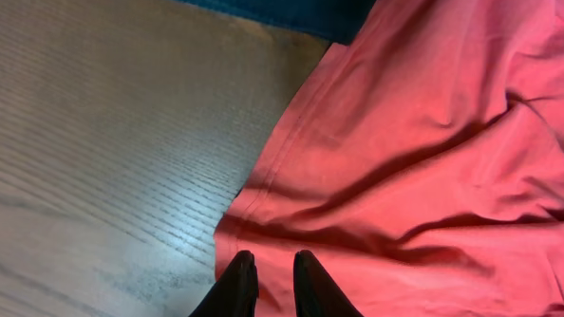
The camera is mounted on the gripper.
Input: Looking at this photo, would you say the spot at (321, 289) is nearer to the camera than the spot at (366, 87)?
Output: Yes.
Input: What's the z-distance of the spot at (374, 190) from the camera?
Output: Around 24.3 centimetres.
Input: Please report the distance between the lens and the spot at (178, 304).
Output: Around 25.2 centimetres.
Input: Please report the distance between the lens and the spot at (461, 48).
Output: Around 23.1 centimetres.
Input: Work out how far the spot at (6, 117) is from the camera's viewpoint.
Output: Around 22.1 centimetres.
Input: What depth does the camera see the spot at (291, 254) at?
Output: Around 24.6 centimetres.
